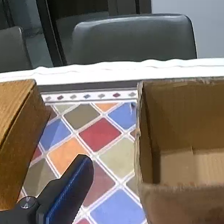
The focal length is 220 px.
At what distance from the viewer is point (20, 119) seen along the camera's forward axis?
0.39 metres

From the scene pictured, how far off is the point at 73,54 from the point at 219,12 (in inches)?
37.74

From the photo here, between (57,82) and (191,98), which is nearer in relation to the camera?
(191,98)

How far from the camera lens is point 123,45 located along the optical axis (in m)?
0.62

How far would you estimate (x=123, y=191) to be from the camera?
1.092 feet

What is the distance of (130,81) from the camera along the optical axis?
1.782 ft

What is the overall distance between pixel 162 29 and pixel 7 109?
0.45m

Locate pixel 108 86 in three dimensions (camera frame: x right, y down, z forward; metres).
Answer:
(-0.010, -0.061, 0.545)

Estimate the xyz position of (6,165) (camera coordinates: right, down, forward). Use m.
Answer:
(-0.182, 0.089, 0.340)

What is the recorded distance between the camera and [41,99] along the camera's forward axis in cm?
47.0

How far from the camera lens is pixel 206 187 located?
0.16 m

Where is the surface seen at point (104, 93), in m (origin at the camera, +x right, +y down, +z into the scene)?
(-0.018, -0.043, 0.528)

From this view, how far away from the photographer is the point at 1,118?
37.6cm

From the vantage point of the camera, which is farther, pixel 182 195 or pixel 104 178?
pixel 104 178

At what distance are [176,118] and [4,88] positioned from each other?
37.0 centimetres

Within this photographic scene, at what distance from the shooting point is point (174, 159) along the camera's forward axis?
342 mm

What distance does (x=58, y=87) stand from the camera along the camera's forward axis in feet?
1.92

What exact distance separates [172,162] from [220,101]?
126mm

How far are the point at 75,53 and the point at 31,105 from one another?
284 millimetres

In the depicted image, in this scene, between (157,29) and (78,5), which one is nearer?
(157,29)

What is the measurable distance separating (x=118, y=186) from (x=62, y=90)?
0.32 m

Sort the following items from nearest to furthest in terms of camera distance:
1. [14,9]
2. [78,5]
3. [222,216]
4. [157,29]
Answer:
[222,216]
[157,29]
[14,9]
[78,5]

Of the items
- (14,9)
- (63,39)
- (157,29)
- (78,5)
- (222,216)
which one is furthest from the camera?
(78,5)
